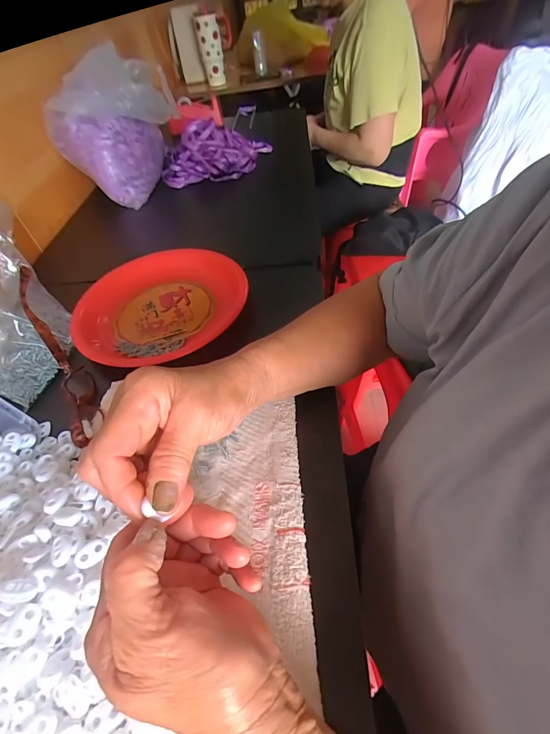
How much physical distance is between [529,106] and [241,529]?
1558 mm

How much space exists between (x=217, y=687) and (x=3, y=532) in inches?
9.33

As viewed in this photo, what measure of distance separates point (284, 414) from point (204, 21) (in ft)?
4.62

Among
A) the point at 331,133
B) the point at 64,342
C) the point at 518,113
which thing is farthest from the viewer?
the point at 518,113

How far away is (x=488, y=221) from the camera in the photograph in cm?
23.6

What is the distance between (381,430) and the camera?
44.21 inches

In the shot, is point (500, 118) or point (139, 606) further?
point (500, 118)

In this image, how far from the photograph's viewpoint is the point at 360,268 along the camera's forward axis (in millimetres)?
964

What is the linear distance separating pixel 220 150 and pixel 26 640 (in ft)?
2.66

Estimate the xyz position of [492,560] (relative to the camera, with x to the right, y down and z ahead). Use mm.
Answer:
(118, 106, 191)

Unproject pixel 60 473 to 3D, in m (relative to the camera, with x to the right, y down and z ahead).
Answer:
(-0.196, 0.097, 0.319)

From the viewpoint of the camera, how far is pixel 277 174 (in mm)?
919

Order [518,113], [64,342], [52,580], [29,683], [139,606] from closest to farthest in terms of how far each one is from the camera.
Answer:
[139,606], [29,683], [52,580], [64,342], [518,113]

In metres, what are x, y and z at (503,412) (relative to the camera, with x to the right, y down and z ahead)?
(0.134, 0.027, 0.206)

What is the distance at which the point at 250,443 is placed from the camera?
0.33 meters

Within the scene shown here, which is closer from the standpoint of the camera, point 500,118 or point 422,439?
point 422,439

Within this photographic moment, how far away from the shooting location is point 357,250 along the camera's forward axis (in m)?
0.97

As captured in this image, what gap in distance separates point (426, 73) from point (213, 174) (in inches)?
68.59

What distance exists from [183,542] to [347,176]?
114.8 cm

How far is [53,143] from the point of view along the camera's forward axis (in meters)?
0.66

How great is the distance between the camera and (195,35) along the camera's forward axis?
1139mm

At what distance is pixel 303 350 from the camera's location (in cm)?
31.1
